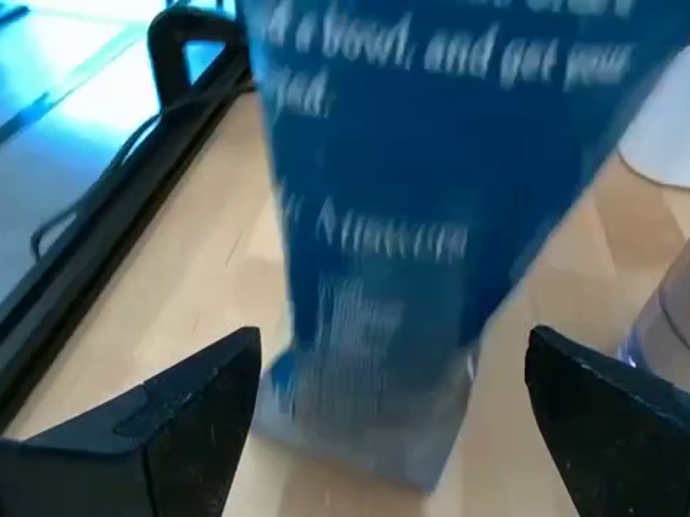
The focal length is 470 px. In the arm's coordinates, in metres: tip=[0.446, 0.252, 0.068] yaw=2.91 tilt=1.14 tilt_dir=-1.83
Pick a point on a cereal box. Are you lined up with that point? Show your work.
Cereal box: at (383, 246)
Spot straight below the gripper: (387, 344)
Offset right in the picture: about -0.005 m
Offset up in the picture: about -0.002 m
Picture right, in the arm's axes = (cos(yaw), sin(yaw)) = (cos(2.91), sin(2.91)) = (-0.973, 0.230)
Picture up, in the arm's axes = (-sin(yaw), cos(yaw)) = (-0.230, -0.973)
Move = offset right * picture right + offset up * picture up = -0.005 * (-0.973, 0.230) + (-0.002) * (-0.230, -0.973) = (0.005, 0.001) m
Target = tip + move = (0.446, 0.252) + (0.005, 0.001) = (0.451, 0.253) m
Distance to move = sqrt(0.005^2 + 0.001^2) = 0.005 m
Lined up (within 0.02 m)? 0.005 < 0.02, so yes
